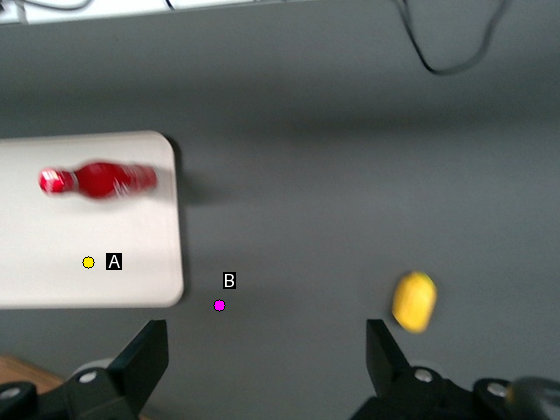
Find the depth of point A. Approximately 52.9 centimeters
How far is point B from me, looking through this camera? Approximately 52.6 centimeters
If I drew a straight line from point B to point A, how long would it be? Approximately 21.9 centimeters
